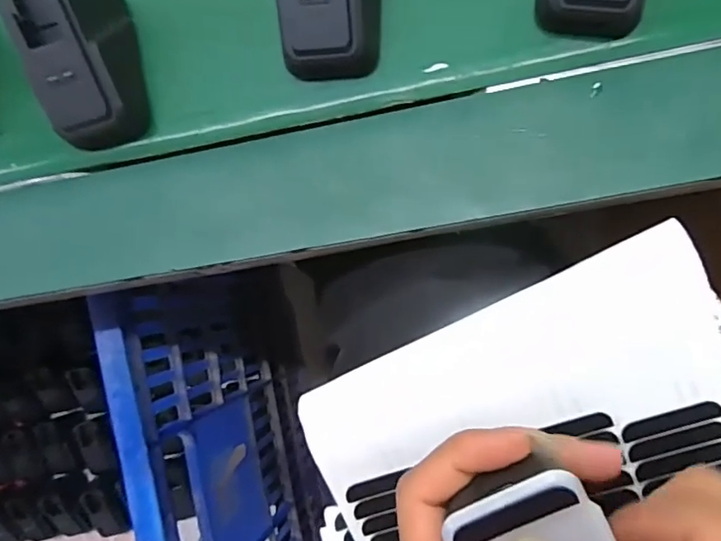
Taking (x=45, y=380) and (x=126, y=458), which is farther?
(x=45, y=380)

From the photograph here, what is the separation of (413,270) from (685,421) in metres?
0.129

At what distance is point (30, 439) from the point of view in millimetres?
641

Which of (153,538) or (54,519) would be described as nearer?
(153,538)

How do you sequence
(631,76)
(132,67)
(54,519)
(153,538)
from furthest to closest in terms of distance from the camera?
(54,519) > (153,538) > (132,67) > (631,76)

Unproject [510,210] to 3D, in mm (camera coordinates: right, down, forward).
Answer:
(63, -25, 225)

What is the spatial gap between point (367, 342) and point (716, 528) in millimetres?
152

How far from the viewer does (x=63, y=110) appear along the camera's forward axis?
24.4 centimetres

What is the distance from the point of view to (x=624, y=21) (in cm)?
21.2

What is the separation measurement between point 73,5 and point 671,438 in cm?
29.7

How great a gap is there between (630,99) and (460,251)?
0.314 feet

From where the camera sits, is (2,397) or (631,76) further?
(2,397)

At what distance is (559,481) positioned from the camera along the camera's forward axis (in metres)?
0.155

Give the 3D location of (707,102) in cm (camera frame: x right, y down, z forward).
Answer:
(14.3, -6.9, 22.0)

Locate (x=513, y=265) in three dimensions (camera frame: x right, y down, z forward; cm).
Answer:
(7.1, -0.2, 25.0)

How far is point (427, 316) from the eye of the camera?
0.252 metres

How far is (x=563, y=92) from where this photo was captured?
222 mm

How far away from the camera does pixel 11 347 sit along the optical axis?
62.2 centimetres

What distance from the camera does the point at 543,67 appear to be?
22.9 cm

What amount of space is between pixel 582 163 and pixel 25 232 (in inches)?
12.23

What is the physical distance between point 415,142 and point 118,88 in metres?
0.132

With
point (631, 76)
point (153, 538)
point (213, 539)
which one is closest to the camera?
point (631, 76)

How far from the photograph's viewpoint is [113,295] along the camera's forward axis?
354mm
